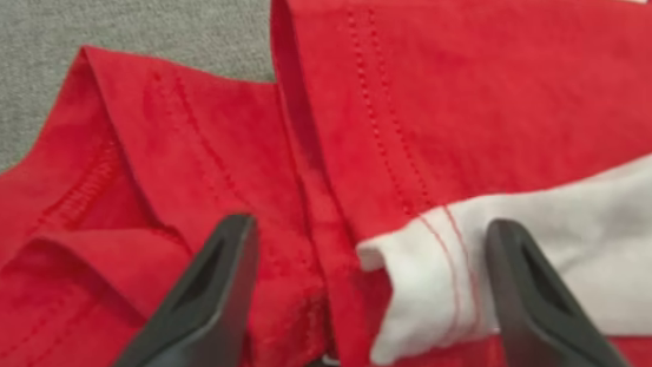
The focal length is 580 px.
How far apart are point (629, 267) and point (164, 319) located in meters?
0.091

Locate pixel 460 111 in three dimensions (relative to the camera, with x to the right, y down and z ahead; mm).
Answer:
(29, -15, 123)

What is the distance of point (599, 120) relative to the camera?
0.123 meters

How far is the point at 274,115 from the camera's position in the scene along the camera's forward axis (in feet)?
0.437

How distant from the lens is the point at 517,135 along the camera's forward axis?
0.120 metres

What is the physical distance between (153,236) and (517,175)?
0.240ft

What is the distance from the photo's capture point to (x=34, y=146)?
0.400 ft

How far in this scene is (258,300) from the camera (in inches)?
4.04

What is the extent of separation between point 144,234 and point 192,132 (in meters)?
0.027

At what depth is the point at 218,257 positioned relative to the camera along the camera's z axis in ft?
0.311

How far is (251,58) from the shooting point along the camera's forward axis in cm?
15.3

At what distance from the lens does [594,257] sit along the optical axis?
0.114 m

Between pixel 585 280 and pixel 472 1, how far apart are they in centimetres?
6.9

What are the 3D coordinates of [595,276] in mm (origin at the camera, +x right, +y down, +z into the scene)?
(56, 19, 115)

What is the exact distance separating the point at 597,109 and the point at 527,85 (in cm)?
1.6

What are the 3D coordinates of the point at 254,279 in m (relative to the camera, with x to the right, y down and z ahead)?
(-0.013, 0.017, 0.101)

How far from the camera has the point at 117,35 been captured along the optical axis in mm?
150
